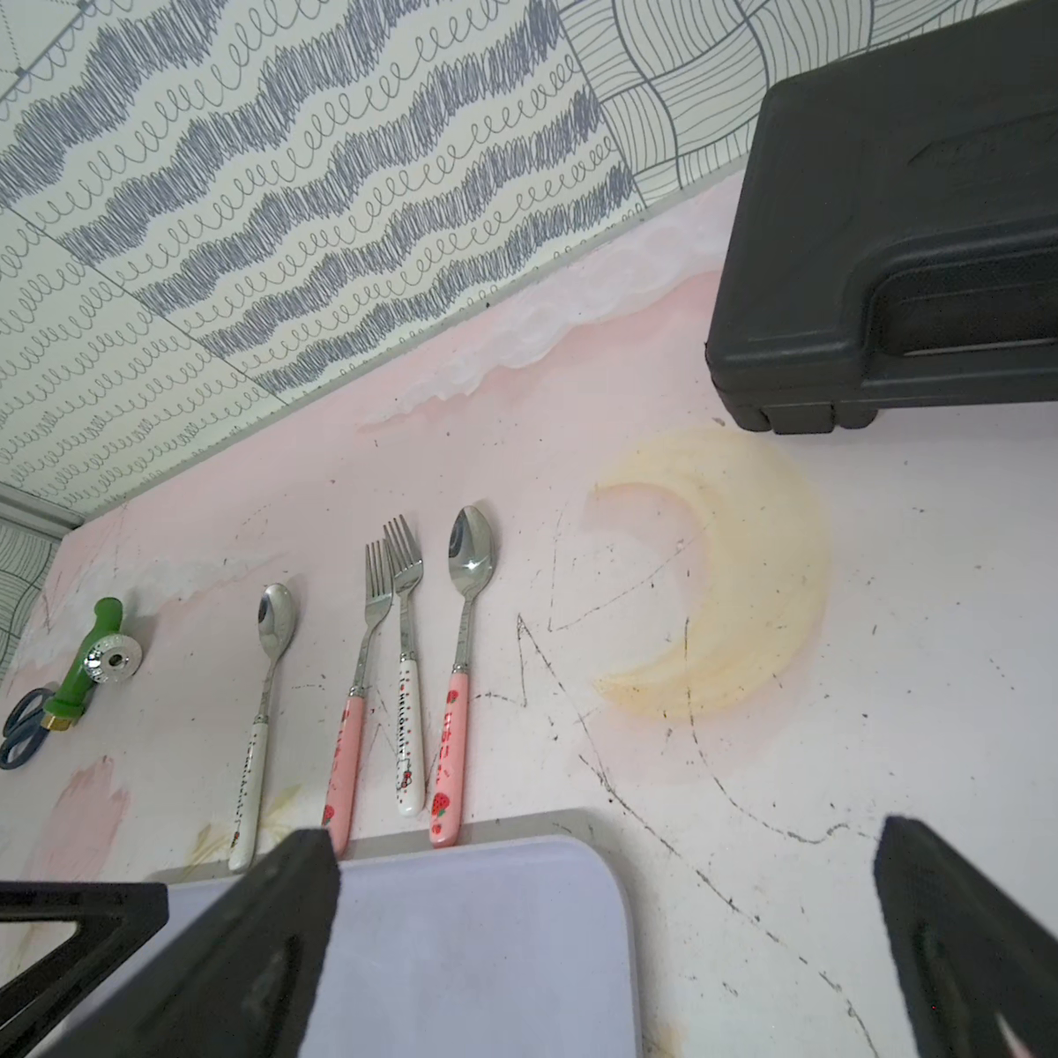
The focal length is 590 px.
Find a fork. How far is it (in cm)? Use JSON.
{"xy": [398, 538], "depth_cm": 42.3}
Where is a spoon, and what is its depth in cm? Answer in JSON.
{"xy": [474, 538], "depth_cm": 36.9}
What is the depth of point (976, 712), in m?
0.223
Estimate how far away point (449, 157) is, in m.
0.441
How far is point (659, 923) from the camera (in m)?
0.242
